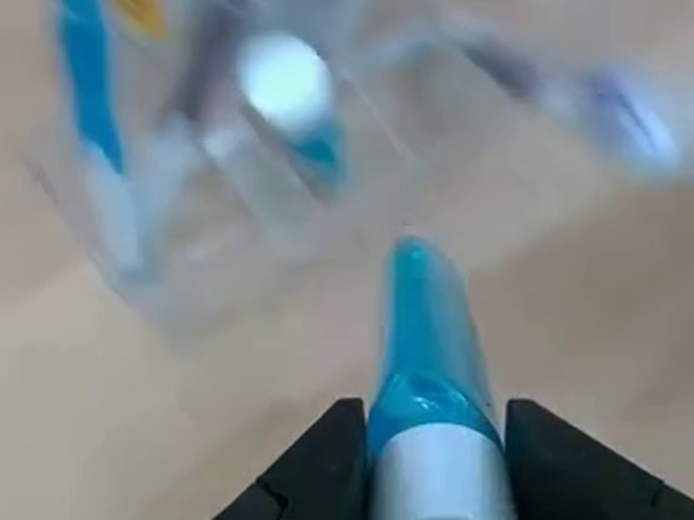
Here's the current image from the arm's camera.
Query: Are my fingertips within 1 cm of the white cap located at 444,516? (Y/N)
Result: N.
